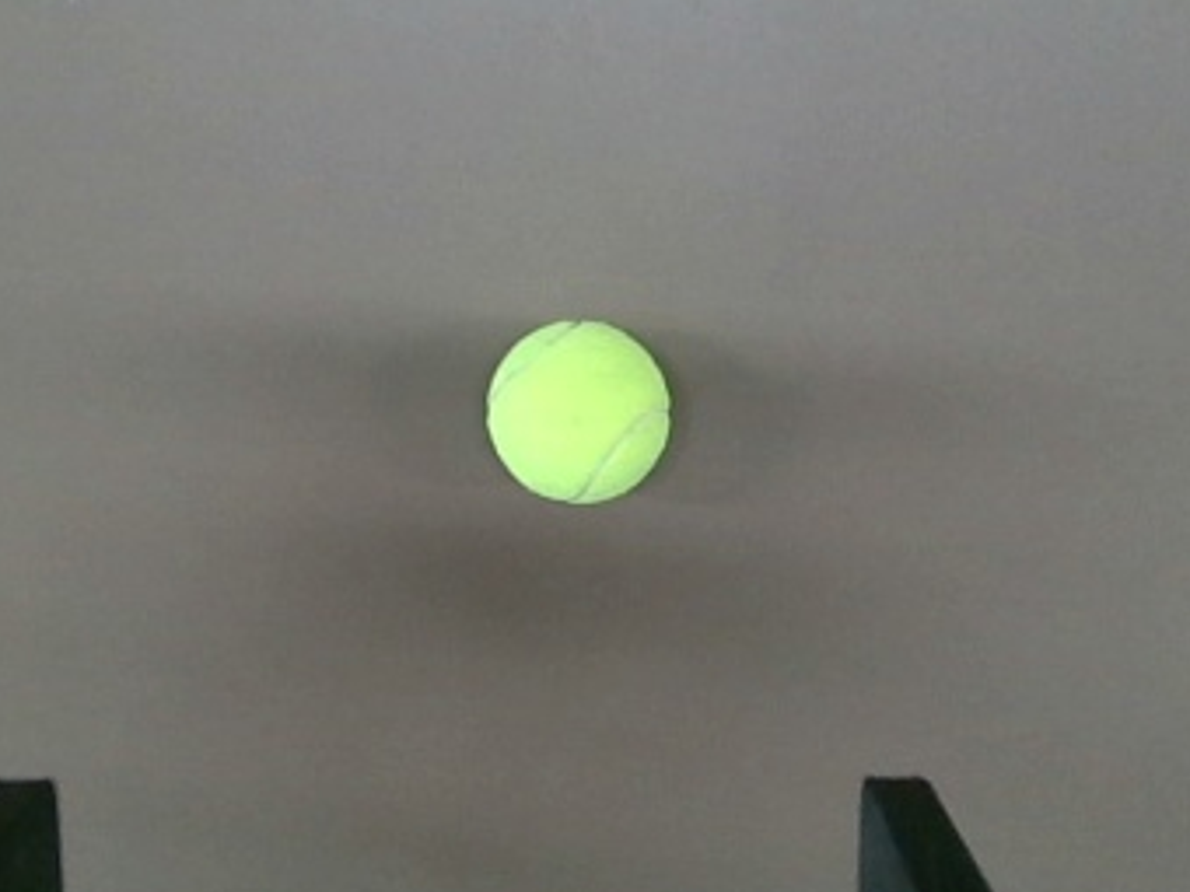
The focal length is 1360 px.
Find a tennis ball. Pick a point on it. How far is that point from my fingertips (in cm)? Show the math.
Where the fingertips would meet: at (464, 800), depth ≈ 16.4 cm
Tennis ball: at (582, 397), depth ≈ 47.2 cm
Forward = object depth - fingertip depth = 47.2 - 16.4 = 30.8 cm
Right of the fingertips ≈ 2.2 cm
Down from the fingertips ≈ -2.4 cm
Distance = √(forward² + right² + down²) = √(30.8² + 2.2² + (-2.4)²) = 31.0 cm
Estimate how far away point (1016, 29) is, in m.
0.489
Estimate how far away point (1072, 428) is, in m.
0.514
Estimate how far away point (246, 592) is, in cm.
54.2
